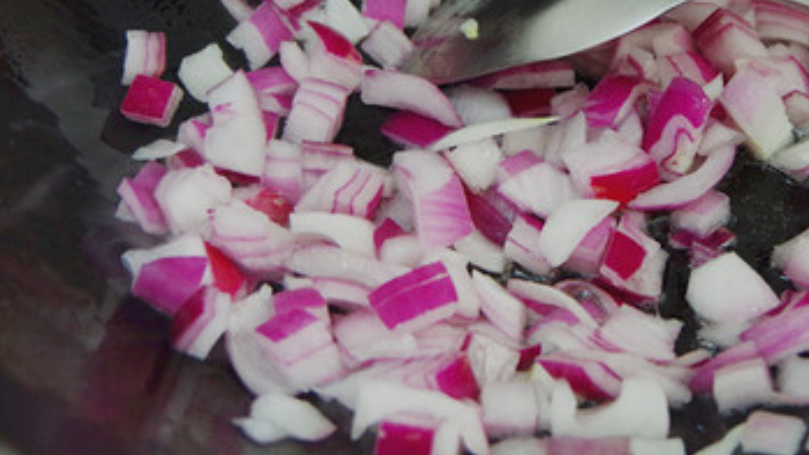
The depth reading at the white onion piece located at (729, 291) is 46.5 cm.
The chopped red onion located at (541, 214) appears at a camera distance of 48.2 cm.
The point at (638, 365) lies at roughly 45.3 cm from the camera.
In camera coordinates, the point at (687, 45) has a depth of 51.4 cm.
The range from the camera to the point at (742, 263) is 46.9 cm.
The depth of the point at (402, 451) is 42.2 cm.
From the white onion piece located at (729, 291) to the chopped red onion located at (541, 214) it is 4.9 cm.
